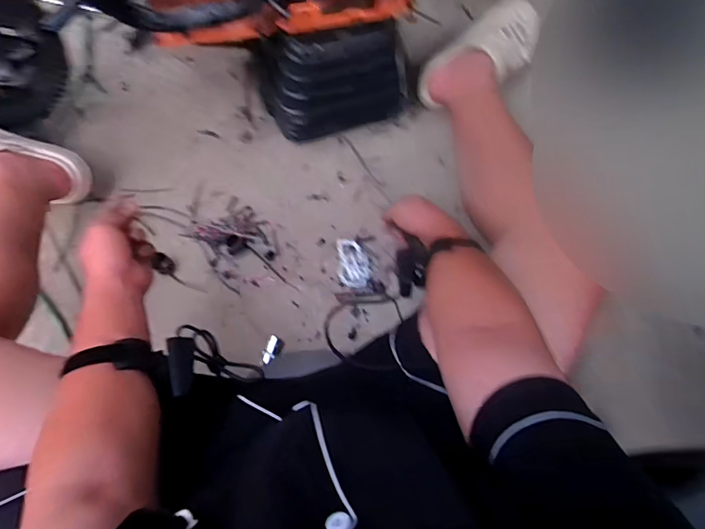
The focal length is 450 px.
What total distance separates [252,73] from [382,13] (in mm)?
380

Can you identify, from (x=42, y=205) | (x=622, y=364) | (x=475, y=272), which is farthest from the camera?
(x=622, y=364)

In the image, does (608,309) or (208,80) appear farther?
(208,80)

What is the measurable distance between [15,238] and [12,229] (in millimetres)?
18

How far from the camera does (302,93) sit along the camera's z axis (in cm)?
80.9

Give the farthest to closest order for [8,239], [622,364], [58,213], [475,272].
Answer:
[622,364] > [58,213] > [8,239] > [475,272]

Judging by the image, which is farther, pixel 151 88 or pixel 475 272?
pixel 151 88

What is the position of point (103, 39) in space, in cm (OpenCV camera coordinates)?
(-57.2, -51.9, 103.2)

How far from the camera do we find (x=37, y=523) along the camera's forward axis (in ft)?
1.057

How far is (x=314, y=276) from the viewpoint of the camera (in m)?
0.868

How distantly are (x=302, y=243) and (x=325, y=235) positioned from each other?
0.049 m

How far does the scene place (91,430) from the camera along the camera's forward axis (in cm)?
37.3

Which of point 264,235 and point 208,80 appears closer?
point 264,235

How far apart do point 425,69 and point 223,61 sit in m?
0.463

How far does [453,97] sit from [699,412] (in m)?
0.762

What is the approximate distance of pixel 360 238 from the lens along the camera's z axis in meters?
0.902

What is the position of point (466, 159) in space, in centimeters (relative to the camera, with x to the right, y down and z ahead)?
(19.9, -18.3, 78.2)

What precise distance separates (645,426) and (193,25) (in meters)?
1.167

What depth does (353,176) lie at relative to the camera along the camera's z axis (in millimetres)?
941

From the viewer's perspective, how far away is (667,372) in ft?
2.893

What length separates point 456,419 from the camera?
1.374ft

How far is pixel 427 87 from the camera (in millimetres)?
945

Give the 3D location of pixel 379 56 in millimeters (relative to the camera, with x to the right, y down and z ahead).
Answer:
(47, -366, 791)
